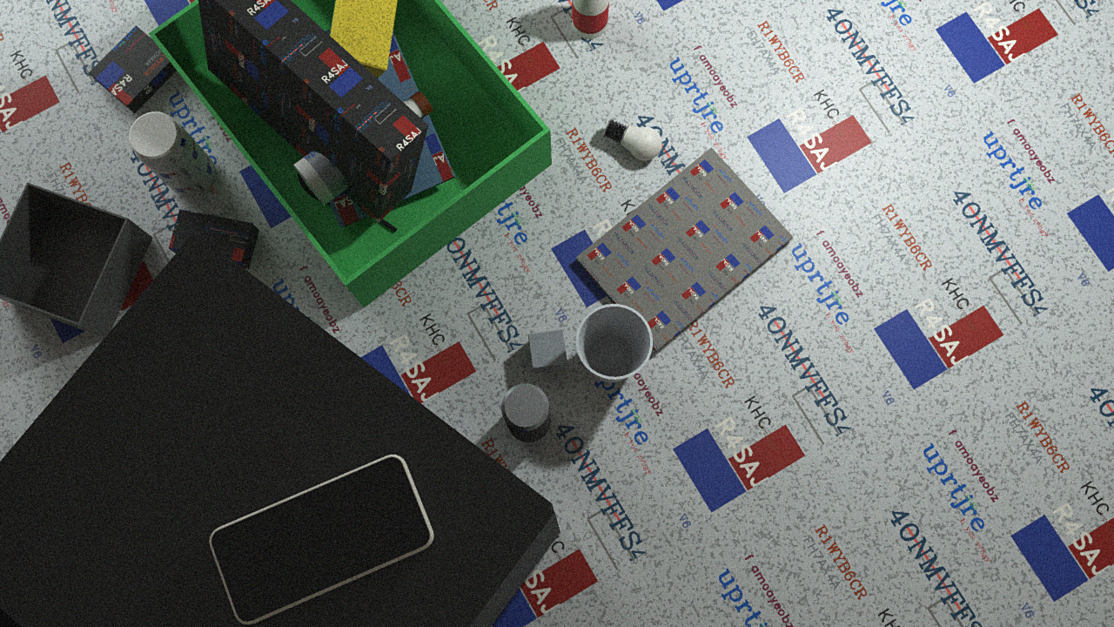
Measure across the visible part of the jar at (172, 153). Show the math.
Physical span ≈ 6.0 cm
Edges: (154, 172), (190, 135)
Span in the image = sqrt((190 - 154)^2 + (172 - 135)^2) = 52 px
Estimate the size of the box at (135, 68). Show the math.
Physical span ≈ 8.4 cm
Edges: (111, 93), (158, 46)
Span in the image = sqrt((158 - 111)^2 + (93 - 46)^2) = 66 px
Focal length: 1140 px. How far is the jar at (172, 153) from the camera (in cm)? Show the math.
Distance = focal length * physical span / span in the image = 1140 * 6.0 / 52 = 131.5 cm
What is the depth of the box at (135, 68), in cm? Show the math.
Distance = focal length * physical span / span in the image = 1140 * 8.4 / 66 = 145.1 cm
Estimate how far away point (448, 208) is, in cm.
132.9
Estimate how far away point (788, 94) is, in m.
1.48
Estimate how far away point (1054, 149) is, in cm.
146.0
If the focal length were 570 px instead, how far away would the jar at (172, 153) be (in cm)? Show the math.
Distance = focal length * physical span / span in the image = 570 * 6.0 / 52 = 65.8 cm
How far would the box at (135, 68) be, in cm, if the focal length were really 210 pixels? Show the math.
Distance = focal length * physical span / span in the image = 210 * 8.4 / 66 = 26.7 cm
